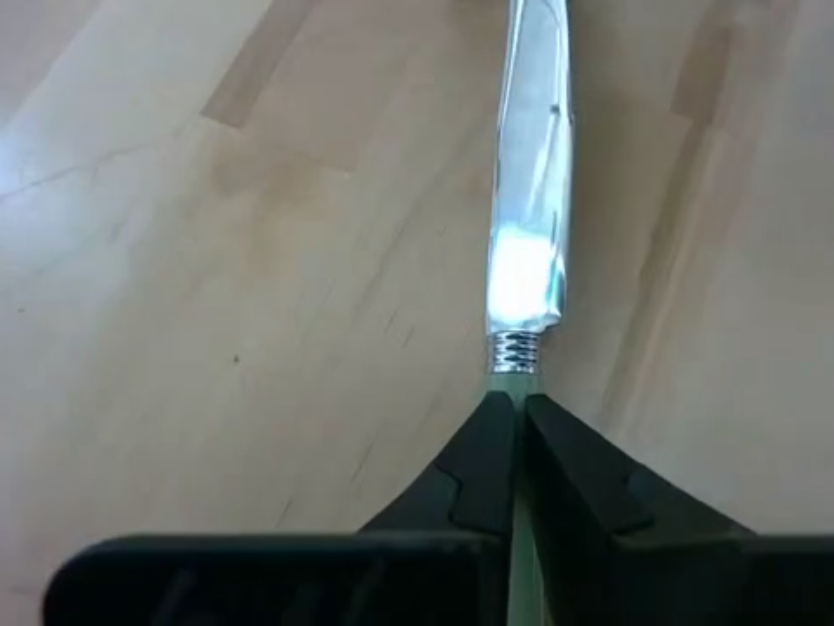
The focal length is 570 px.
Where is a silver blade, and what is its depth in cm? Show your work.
Location: (525, 287)
Edge pixels: (496, 184), (571, 188)
Apparent span = √((571 − 496)² + (188 − 184)²) = 75 px
Actual span ≈ 1.5 cm
Depth = focal length × actual span / apparent span = 570 × 1.5 / 75 = 11.4 cm
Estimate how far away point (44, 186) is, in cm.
13.7
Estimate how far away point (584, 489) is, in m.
0.068
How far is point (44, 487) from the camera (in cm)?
11.8
